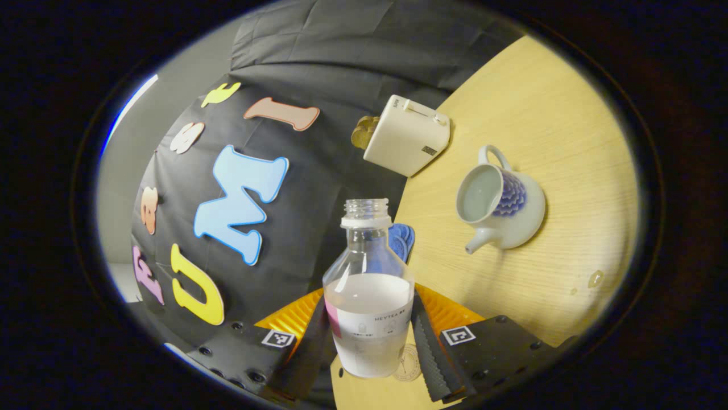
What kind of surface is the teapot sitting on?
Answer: A light wooden tabletop
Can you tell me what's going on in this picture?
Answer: A gripper holds a clear bottle with pale contents over a light wooden table, with a teapot and a white boxy object nearby and colorful letters on a dark cloth.
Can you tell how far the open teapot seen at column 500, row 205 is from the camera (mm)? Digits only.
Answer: 95
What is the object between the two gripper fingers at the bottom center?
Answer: It is a clear bottle with an open, threaded neck and a pale label or contents.
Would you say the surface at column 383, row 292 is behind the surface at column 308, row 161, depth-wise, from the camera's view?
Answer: no
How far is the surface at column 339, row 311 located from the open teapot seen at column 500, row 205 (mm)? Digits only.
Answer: 127
